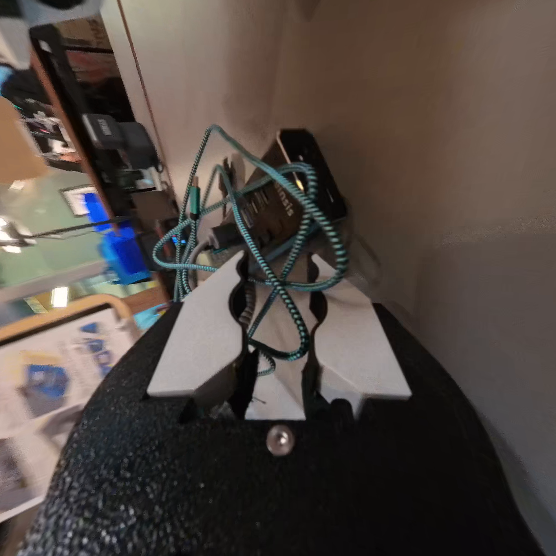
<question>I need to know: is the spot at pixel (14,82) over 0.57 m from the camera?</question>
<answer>Yes</answer>
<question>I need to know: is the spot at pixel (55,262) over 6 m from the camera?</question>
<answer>No</answer>
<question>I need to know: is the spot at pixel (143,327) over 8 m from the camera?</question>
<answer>No</answer>
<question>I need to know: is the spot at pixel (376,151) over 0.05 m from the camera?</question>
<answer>Yes</answer>
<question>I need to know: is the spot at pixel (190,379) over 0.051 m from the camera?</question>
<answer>Yes</answer>
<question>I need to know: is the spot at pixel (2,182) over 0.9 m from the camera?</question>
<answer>Yes</answer>
